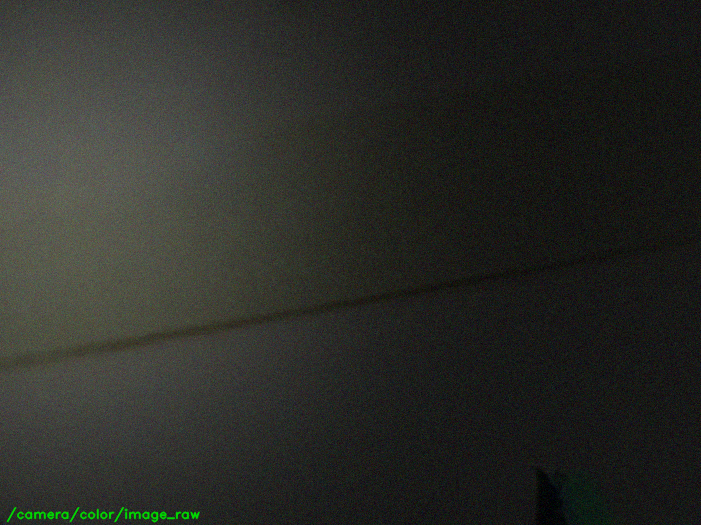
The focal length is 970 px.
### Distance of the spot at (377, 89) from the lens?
21.3 centimeters

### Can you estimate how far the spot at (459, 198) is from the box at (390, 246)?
1.8 centimeters

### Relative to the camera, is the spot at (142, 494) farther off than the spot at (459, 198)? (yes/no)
no

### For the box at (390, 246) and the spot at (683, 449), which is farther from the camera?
the box at (390, 246)

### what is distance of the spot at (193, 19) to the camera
23.0 centimeters

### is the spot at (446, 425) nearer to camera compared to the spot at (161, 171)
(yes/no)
yes

